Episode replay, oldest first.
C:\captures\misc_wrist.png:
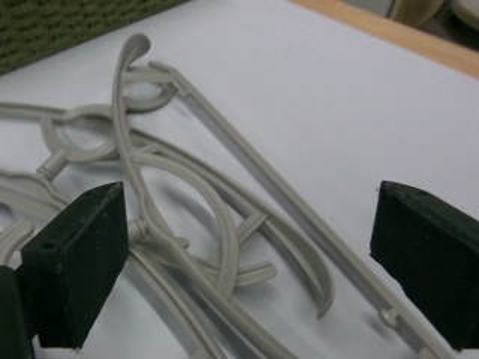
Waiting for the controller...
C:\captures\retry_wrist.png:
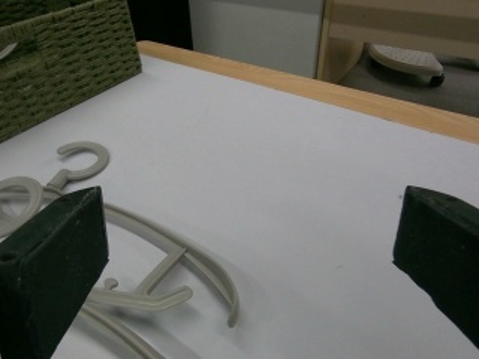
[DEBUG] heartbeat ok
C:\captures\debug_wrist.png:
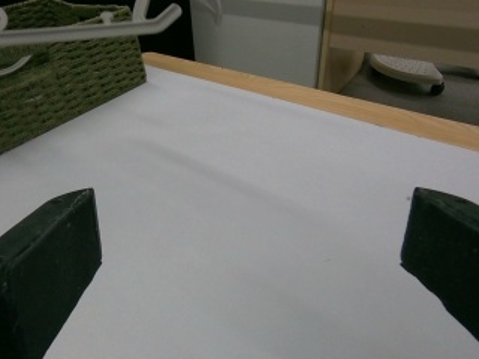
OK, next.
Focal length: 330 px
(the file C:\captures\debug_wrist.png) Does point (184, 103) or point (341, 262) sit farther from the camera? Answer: Point (184, 103).
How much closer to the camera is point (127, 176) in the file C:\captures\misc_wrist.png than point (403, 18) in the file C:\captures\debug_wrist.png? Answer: 1.017 m.
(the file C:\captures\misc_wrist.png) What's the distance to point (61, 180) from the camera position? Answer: Roughly 0.246 m.
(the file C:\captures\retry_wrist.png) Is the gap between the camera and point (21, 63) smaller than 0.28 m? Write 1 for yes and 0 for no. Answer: 0
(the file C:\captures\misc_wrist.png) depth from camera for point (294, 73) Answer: Roughly 0.342 m.
